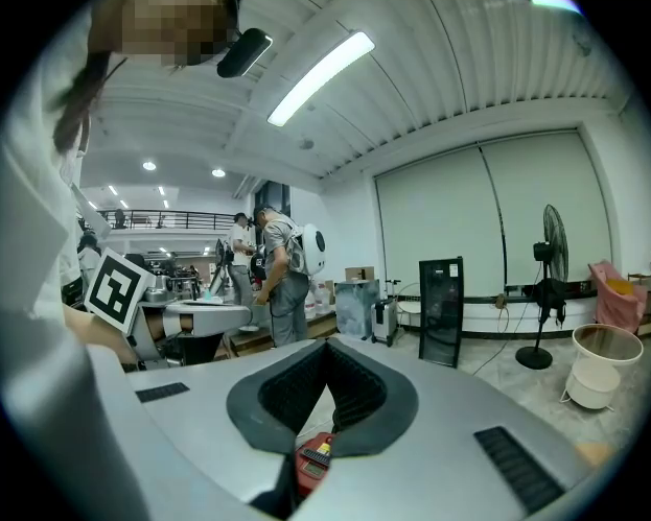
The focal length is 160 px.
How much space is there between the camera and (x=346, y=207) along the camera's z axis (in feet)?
9.46

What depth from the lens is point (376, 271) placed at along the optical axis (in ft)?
8.21

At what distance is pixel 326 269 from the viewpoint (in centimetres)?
330.4

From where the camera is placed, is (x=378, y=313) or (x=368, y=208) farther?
(x=368, y=208)

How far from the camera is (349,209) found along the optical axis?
2.83 meters

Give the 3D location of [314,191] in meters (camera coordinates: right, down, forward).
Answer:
(-0.251, -1.498, 3.255)

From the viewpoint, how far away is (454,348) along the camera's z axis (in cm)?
107.7

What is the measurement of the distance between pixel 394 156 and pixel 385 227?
1180 mm

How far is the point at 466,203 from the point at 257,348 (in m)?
3.42

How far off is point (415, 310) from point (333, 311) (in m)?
1.59

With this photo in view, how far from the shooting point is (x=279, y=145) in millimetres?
2088

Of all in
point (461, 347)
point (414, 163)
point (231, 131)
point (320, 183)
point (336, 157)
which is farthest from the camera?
point (320, 183)

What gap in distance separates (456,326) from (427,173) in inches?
85.12

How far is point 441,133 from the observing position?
1535mm

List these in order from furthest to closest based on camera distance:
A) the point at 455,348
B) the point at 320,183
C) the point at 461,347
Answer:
the point at 320,183 → the point at 461,347 → the point at 455,348

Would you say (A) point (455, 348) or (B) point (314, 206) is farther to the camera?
(B) point (314, 206)

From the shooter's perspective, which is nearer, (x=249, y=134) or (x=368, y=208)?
(x=249, y=134)

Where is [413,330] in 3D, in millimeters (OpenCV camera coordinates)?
(1286, 1027, 2017)

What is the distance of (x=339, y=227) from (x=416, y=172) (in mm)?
1669

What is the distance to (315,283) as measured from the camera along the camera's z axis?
305.5 cm

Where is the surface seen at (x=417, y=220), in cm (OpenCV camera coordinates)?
(141.5, -61.6, 218.7)

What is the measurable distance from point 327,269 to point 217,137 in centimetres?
297.5

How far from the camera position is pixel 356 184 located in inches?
105.98
